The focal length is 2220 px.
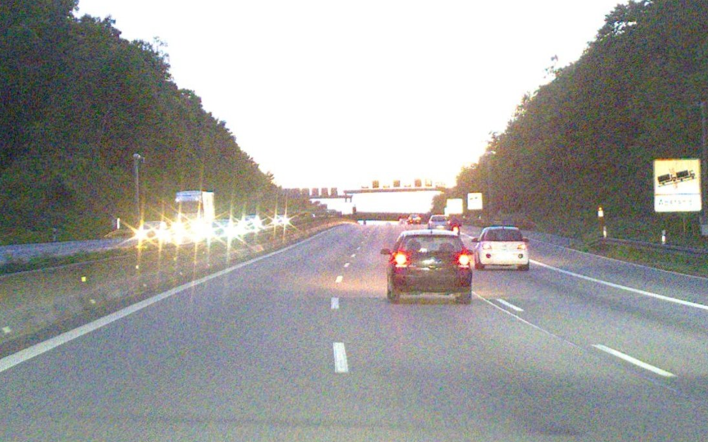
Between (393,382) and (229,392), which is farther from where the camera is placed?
(393,382)

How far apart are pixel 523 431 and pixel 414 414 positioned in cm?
172

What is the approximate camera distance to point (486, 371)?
23737 mm

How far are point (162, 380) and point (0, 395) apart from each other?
2.49 metres

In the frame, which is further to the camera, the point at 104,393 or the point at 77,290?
the point at 77,290

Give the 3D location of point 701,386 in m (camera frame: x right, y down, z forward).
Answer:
(3.46, 1.63, 22.06)

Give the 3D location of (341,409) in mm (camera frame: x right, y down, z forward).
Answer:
(-103, 1569, 18532)

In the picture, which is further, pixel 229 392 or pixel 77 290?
pixel 77 290

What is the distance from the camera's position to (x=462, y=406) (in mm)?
19035

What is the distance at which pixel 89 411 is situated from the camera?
18.0 metres

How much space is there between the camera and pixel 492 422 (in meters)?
17.5

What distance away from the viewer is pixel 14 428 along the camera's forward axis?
16543 millimetres

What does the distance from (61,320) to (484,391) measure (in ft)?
40.8

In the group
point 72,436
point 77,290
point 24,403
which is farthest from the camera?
point 77,290

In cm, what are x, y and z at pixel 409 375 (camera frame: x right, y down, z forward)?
(58, 158, 2293)

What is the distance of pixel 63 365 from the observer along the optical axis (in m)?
23.7

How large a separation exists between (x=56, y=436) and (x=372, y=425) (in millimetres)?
2558

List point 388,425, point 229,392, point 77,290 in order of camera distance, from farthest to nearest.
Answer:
1. point 77,290
2. point 229,392
3. point 388,425

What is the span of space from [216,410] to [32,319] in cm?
1183

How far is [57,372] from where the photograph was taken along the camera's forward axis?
2263cm

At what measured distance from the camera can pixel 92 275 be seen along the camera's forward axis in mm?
37462

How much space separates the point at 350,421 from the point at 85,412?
226cm

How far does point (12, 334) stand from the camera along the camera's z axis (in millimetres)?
27377
